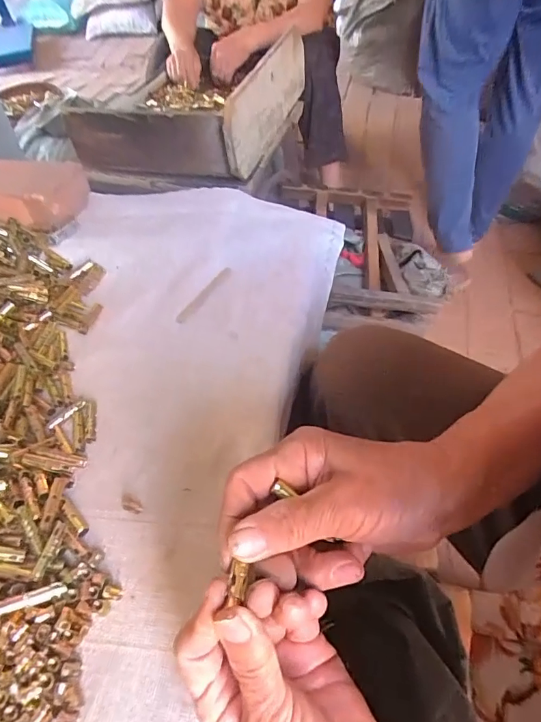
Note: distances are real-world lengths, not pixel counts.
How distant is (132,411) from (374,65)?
2.116 m

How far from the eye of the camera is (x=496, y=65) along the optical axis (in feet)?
3.327

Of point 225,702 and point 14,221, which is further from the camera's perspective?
point 14,221

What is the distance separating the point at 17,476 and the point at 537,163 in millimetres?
1518

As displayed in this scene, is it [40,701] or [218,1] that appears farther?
[218,1]

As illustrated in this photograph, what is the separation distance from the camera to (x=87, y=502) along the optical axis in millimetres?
358

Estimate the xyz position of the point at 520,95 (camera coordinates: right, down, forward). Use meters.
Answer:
(0.610, -0.648, 1.117)

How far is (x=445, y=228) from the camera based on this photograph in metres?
1.273

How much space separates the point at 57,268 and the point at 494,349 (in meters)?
1.006

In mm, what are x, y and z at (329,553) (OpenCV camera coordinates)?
(30, 97, 230)

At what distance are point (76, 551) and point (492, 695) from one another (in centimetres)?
29.5

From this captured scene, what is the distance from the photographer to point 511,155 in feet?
4.045

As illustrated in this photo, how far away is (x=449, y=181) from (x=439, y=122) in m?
0.167

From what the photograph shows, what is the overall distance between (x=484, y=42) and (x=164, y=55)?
750 millimetres

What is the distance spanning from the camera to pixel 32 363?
442 mm

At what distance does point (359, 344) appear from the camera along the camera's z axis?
402 mm

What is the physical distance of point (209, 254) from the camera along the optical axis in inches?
21.02

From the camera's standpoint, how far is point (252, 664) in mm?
210

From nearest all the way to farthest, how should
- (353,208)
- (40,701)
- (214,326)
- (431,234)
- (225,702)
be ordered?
(225,702)
(40,701)
(214,326)
(353,208)
(431,234)

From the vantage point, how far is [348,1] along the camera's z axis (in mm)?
2254

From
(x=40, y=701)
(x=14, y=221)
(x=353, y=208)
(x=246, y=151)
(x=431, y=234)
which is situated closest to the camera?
(x=40, y=701)

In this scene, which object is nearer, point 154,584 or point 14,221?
point 154,584

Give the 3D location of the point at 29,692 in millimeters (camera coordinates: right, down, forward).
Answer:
(-144, 198, 273)
